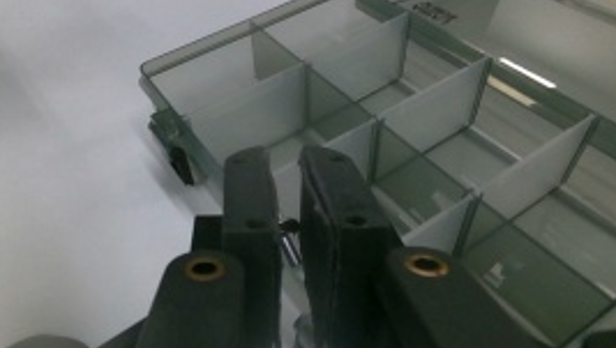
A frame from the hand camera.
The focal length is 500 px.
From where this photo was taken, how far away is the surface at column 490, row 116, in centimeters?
24.8 cm
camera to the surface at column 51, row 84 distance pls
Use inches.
11.4 in
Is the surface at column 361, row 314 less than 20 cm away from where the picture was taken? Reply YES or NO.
YES
